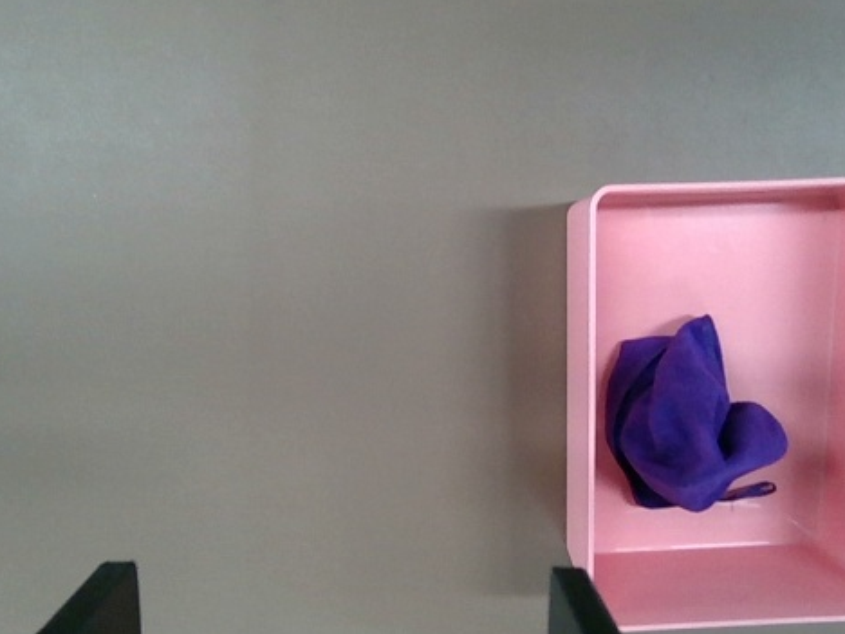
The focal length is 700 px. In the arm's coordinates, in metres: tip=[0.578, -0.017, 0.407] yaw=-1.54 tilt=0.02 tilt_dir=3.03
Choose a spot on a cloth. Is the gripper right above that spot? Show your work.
Cloth: pixel (690, 419)
Going straight down, the gripper lands at: (381, 332)
Gap right in the picture ~ 0.221 m
Gap up in the picture ~ -0.055 m
Picture right, in the arm's axes = (cos(yaw), sin(yaw)) = (cos(-1.54), sin(-1.54)) = (0.031, -1.000)
Picture up, in the arm's axes = (-sin(yaw), cos(yaw)) = (1.000, 0.031)
Move = gap right * picture right + gap up * picture up = 0.221 * (0.031, -1.000) + (-0.055) * (1.000, 0.031) = (-0.048, -0.223) m
New position = tip + move = (0.578, -0.017) + (-0.048, -0.223) = (0.530, -0.240) m
Length of the move = sqrt((-0.048)**2 + (-0.223)**2) = 0.228 m
Lined up (within 0.02 m)? 0.228 >= 0.02, so no
